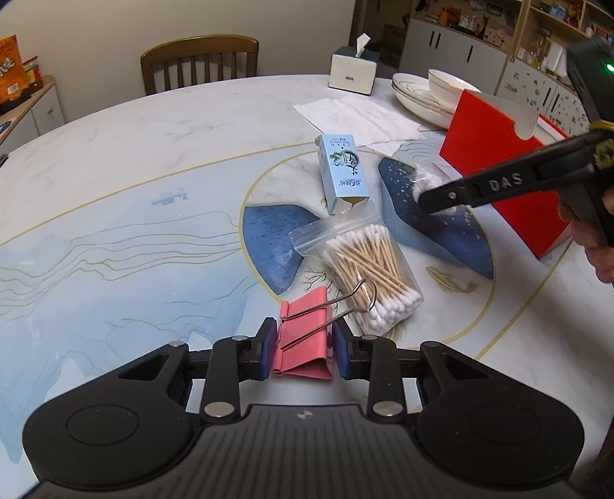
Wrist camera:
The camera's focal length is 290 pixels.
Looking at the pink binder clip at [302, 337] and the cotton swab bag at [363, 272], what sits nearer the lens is the pink binder clip.
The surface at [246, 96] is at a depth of 17 inches.
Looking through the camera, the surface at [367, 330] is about 7 inches away.
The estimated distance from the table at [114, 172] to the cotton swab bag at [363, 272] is 12 inches.
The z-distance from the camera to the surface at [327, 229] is 8 inches.
